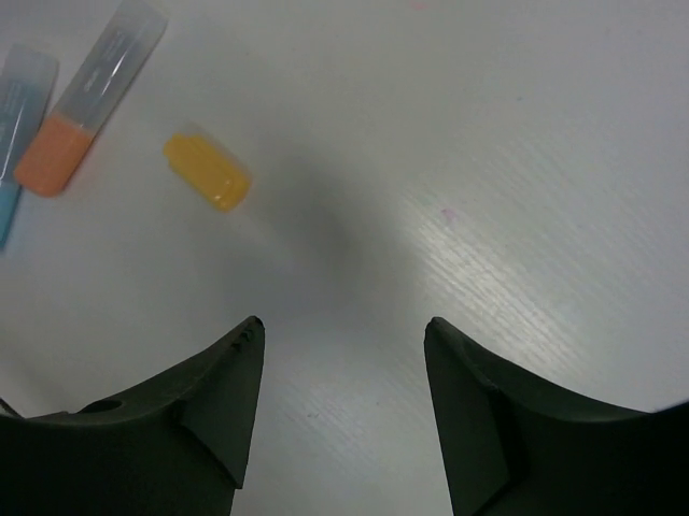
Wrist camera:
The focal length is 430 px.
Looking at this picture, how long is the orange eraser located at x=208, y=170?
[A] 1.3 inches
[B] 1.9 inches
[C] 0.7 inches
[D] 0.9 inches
[B] 1.9 inches
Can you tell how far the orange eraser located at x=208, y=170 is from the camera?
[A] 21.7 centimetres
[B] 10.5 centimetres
[A] 21.7 centimetres
